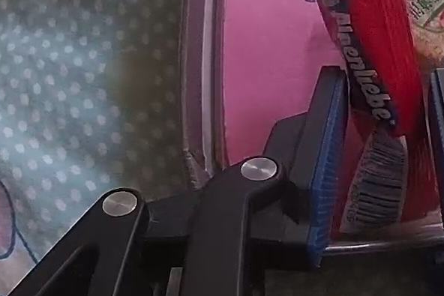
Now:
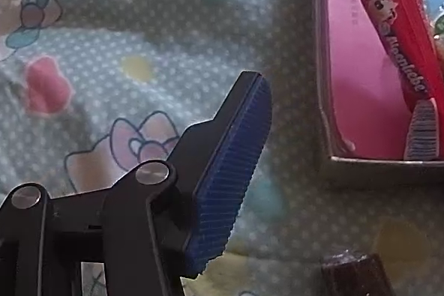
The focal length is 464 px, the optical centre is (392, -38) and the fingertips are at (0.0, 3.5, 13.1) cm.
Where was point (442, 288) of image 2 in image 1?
out of view
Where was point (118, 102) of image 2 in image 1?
out of view
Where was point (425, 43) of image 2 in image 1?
[398, 18]
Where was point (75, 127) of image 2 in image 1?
out of view
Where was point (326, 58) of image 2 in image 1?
[217, 36]
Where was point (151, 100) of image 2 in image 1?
out of view
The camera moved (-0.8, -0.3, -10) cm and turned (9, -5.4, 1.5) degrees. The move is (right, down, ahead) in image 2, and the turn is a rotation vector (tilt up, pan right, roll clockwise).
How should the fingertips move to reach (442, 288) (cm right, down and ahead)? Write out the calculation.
Same point in image 1: out of view, so can't triangulate
Depth: about 17.4 cm
Right of the camera: about 2.3 cm
Down from the camera: about 15.0 cm
Offset = (right, down, depth) - fingertips = (2.3, 15.0, 17.4) - (0.0, 3.5, 13.1) = (2.3, 11.5, 4.3) cm
Between the fingers? no
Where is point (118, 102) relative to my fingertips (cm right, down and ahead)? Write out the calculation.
Same point in image 1: out of view, so can't triangulate
Depth: about 18.4 cm
Right of the camera: about -12.9 cm
Down from the camera: about 6.6 cm
Offset = (right, down, depth) - fingertips = (-12.9, 6.6, 18.4) - (0.0, 3.5, 13.1) = (-12.9, 3.1, 5.3) cm
Between the fingers? no
